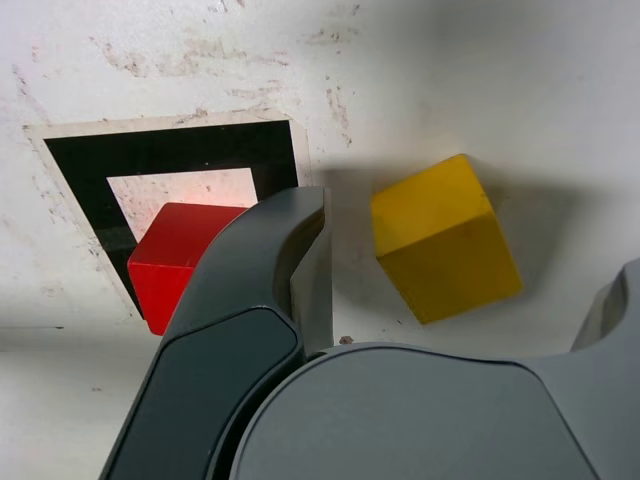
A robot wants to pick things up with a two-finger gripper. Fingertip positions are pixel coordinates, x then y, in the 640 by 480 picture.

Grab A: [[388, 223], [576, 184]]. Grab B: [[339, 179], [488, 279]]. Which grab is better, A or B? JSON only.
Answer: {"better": "B", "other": "finger_hits_object"}

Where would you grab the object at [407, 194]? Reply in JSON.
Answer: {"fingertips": [[365, 254], [514, 192]]}

